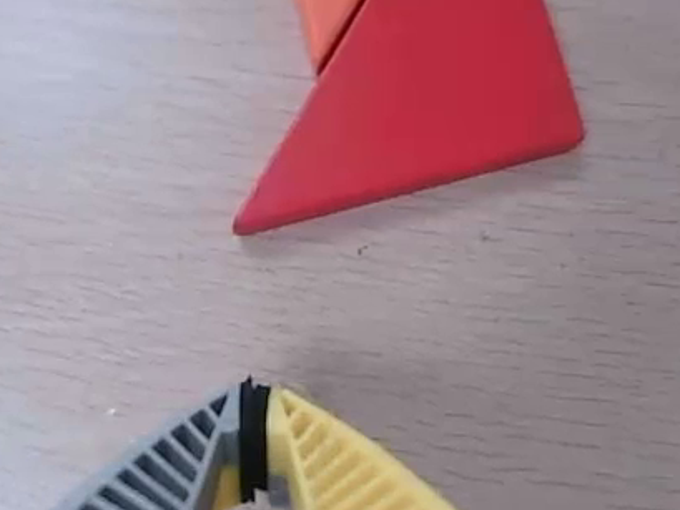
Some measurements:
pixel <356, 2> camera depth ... 14.9cm
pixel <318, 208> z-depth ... 14.4cm
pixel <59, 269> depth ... 14.3cm
